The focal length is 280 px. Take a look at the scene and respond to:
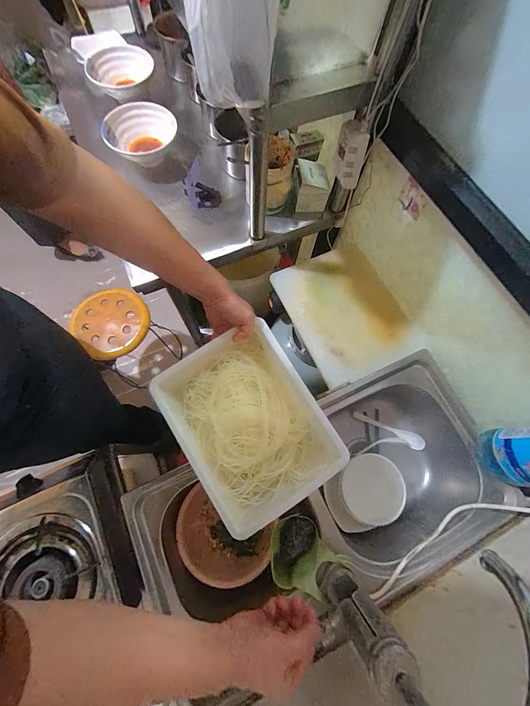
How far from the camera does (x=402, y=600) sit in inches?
19.45

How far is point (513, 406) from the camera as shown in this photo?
0.617 metres

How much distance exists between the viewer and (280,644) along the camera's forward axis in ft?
1.150

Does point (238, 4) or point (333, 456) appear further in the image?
point (333, 456)

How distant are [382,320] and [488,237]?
34.9 centimetres

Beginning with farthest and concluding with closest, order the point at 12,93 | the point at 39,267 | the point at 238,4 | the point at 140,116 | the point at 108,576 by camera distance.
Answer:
the point at 39,267
the point at 140,116
the point at 108,576
the point at 238,4
the point at 12,93

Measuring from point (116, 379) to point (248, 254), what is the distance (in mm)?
1010

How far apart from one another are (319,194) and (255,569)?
903 millimetres

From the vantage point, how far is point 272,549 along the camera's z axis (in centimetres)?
57.7

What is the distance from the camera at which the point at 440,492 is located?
0.665m

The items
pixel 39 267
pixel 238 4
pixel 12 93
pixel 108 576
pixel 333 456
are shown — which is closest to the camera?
pixel 12 93

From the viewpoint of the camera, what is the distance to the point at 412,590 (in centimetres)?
50.4

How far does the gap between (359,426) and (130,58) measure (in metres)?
1.253

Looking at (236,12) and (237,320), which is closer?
(236,12)

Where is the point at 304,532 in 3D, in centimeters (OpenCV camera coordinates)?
(8.0, 36.9, 56.8)

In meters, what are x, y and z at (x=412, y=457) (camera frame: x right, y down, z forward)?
(0.407, 0.289, 0.765)

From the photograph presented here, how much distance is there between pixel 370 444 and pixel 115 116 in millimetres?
1152

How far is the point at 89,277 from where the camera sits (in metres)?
1.587

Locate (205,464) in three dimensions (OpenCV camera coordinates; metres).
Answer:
(-0.104, 0.195, 0.486)

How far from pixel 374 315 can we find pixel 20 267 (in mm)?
1769

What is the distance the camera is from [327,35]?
19.43 inches

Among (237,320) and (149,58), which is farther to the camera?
(149,58)

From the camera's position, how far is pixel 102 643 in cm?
30.6
